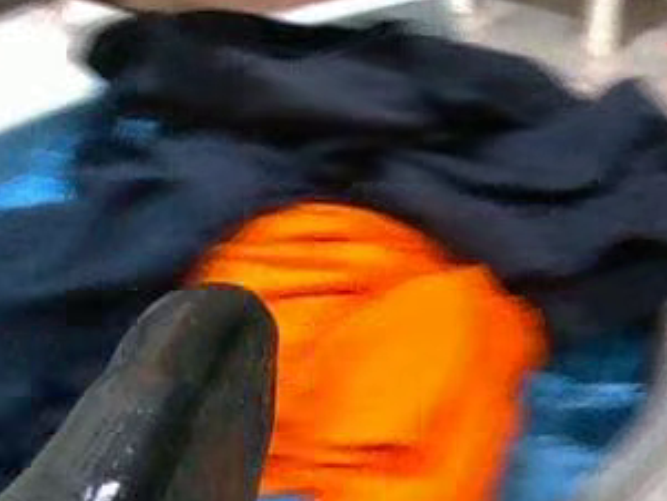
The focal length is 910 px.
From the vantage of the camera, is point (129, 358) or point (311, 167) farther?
point (311, 167)

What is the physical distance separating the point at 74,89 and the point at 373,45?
17.2cm

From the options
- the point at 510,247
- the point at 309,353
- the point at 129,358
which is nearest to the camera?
the point at 129,358

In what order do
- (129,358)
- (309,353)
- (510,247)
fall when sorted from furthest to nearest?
(510,247), (309,353), (129,358)

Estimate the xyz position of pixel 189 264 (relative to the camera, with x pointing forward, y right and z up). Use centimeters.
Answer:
(38.0, -5.7, -0.7)

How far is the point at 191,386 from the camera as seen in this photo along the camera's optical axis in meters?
0.076

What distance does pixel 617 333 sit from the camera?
0.436 m

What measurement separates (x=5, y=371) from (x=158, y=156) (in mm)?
115

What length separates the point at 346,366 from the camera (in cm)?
34.4

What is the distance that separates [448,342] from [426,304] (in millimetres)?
24

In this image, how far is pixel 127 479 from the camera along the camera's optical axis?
2.61 inches

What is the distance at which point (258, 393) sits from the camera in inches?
3.73

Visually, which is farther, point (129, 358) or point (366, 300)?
point (366, 300)

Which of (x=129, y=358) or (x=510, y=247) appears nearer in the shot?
(x=129, y=358)

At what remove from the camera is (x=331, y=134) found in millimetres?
464

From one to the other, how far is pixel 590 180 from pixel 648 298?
0.067 m

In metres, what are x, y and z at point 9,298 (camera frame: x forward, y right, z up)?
(0.373, -0.123, -0.019)

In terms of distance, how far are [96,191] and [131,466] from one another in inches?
13.86

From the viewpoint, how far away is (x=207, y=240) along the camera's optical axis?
38.5 centimetres

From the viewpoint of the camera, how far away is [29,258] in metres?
0.386

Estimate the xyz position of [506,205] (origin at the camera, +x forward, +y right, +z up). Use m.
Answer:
(0.458, 0.089, 0.023)

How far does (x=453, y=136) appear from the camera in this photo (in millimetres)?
523

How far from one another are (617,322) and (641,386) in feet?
0.124
